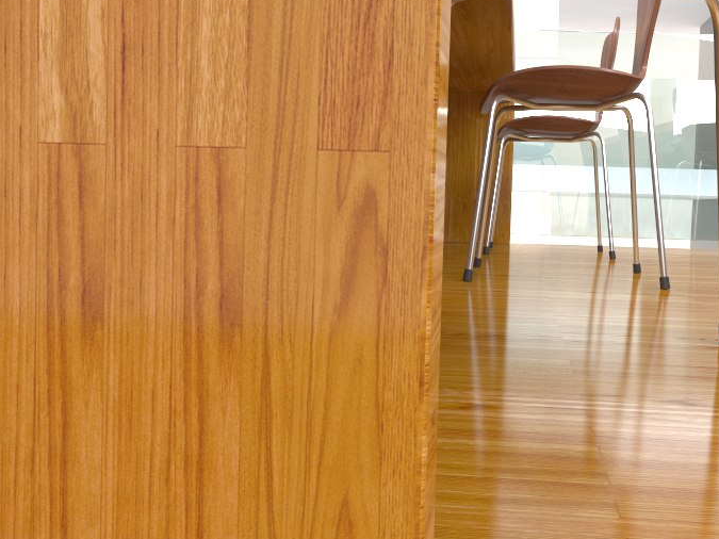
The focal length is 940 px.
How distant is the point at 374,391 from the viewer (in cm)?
32

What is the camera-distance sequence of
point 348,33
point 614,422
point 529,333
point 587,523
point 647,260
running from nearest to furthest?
point 348,33
point 587,523
point 614,422
point 529,333
point 647,260

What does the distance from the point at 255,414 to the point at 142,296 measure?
0.18 feet

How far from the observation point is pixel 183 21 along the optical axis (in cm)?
32

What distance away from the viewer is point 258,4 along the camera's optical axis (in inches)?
12.3

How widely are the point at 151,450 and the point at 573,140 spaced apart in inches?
103

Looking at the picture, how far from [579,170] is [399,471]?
331 centimetres

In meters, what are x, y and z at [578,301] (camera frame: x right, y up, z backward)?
(0.33, -0.05, -1.42)

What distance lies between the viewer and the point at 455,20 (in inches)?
83.3

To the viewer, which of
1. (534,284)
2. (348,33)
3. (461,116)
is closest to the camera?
(348,33)

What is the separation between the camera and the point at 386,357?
31 cm

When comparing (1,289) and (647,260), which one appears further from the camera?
(647,260)

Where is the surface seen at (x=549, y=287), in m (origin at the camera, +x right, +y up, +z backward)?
(0.34, -0.03, -1.67)

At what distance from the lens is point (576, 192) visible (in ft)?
11.5

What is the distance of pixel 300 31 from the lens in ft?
1.02

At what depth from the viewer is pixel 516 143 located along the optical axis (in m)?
3.50

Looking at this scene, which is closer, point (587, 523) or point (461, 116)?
point (587, 523)

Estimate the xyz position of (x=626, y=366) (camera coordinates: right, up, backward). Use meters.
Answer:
(0.24, -0.09, -0.85)

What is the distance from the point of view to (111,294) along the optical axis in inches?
13.0

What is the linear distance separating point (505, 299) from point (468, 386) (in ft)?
2.28

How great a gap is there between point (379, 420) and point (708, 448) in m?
0.33

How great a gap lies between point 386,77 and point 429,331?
0.09 metres

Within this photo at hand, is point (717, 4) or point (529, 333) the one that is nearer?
point (717, 4)
